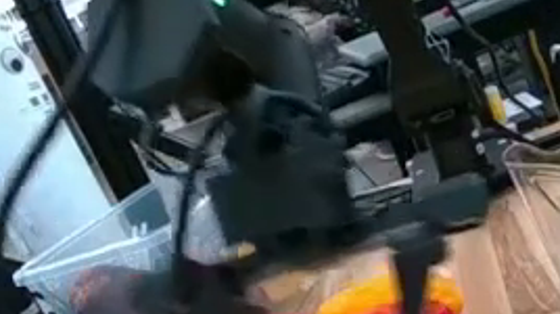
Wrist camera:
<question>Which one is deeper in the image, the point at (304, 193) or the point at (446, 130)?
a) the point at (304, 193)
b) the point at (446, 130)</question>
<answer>b</answer>
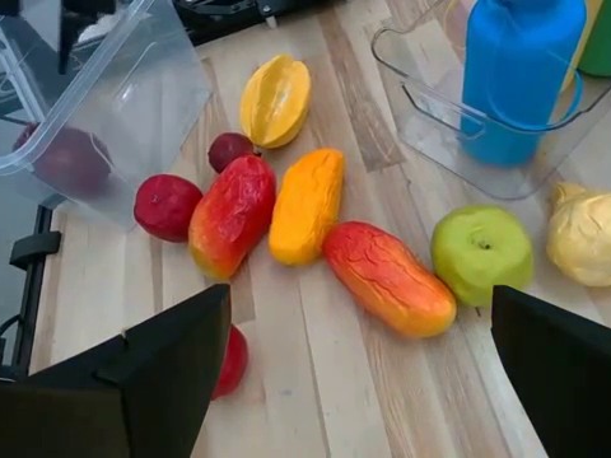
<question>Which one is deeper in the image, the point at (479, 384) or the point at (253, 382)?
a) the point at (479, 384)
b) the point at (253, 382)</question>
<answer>b</answer>
